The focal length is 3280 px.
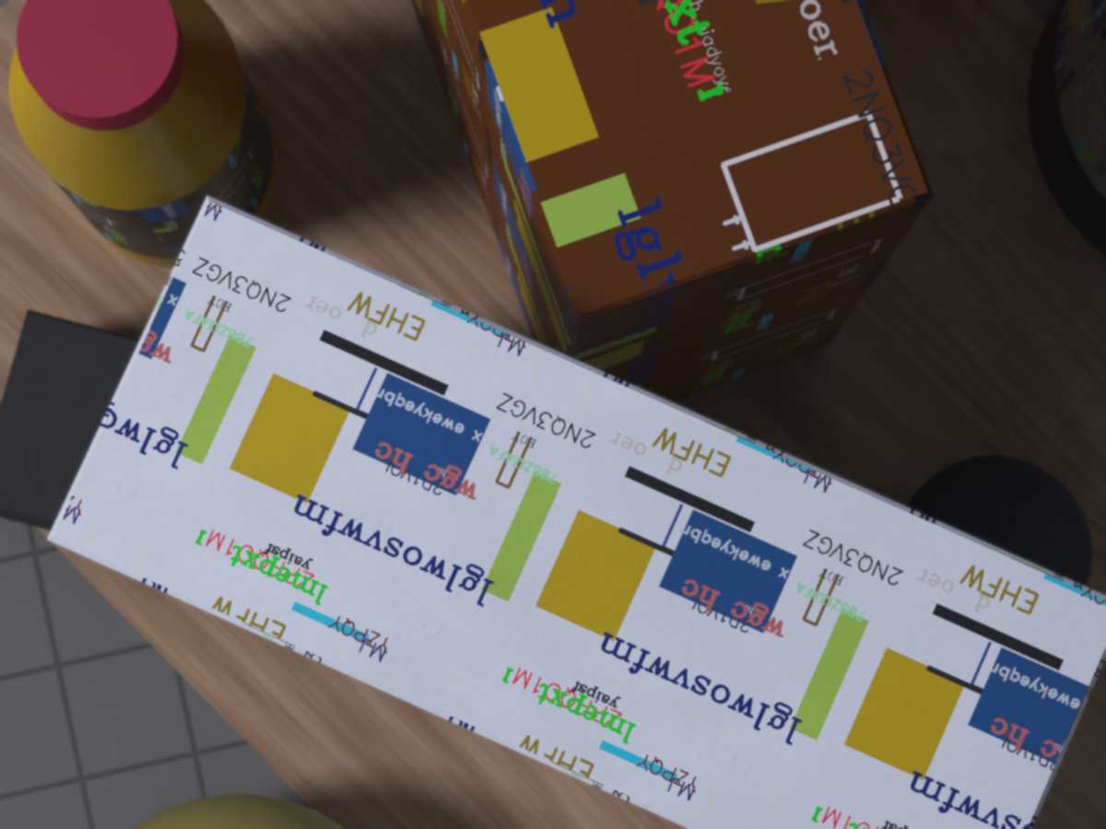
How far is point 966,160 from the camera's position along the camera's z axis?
0.745 meters

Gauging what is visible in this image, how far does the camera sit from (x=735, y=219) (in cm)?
53.9

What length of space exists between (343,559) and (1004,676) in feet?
0.341

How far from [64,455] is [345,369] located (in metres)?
0.196

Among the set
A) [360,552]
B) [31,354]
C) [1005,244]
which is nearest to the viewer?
[360,552]

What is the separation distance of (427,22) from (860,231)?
0.587 feet

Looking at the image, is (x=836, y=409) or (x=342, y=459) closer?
(x=342, y=459)

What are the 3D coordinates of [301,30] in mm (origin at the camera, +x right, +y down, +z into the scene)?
(-57, -88, 748)

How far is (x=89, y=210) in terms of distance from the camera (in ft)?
2.228

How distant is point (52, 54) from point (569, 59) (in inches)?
4.63

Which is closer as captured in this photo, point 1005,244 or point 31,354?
point 31,354

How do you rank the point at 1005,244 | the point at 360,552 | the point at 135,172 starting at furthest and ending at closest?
1. the point at 1005,244
2. the point at 135,172
3. the point at 360,552

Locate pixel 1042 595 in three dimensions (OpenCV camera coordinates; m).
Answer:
(0.076, 0.028, 0.509)

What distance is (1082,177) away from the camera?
0.710 m

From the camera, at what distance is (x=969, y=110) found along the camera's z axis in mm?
747

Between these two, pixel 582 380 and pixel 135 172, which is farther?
pixel 135 172

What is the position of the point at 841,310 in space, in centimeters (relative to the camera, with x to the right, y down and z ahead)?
(5.9, -2.1, 67.3)

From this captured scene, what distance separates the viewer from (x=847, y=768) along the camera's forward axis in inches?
19.94

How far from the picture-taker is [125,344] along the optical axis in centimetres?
69.7

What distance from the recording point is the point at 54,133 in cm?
63.5

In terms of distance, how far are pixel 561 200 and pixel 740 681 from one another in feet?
0.287

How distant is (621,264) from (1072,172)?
207 millimetres

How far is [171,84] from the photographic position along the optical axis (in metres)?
0.617
